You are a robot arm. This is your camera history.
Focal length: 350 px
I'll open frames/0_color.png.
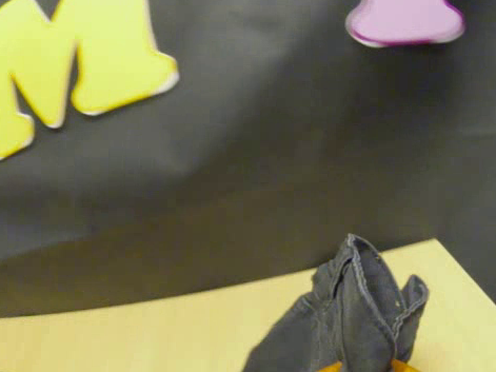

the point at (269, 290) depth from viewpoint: 51.8 centimetres
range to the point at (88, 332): 53.0 centimetres
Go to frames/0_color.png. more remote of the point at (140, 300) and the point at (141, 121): the point at (140, 300)
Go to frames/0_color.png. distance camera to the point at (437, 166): 45.0 centimetres
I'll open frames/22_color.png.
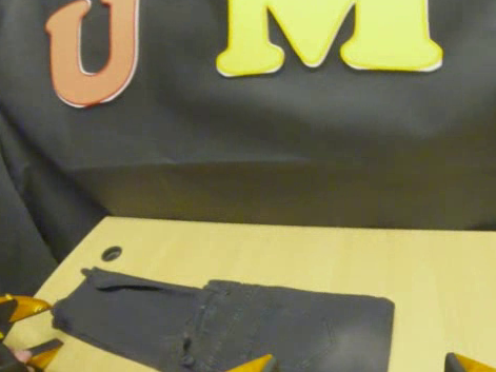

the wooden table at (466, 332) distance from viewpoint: 35.9 centimetres
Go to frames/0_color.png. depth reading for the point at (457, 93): 39.6 centimetres
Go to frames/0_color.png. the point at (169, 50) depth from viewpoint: 37.6 centimetres
